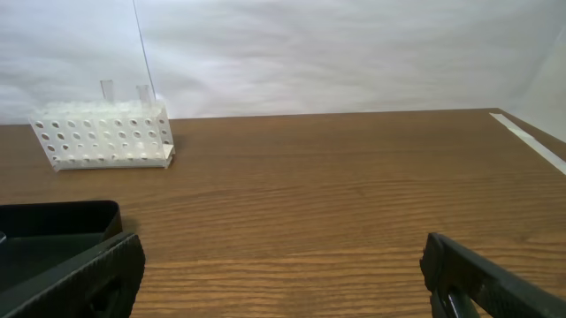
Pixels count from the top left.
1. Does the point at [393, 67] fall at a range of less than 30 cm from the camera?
Nope
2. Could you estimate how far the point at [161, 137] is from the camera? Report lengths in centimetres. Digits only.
43.3
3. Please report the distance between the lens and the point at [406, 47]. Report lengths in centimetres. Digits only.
57.2
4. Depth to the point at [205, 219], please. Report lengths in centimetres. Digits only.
35.7
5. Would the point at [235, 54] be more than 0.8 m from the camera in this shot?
Nope
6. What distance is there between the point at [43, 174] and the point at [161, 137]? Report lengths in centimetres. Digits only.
19.2
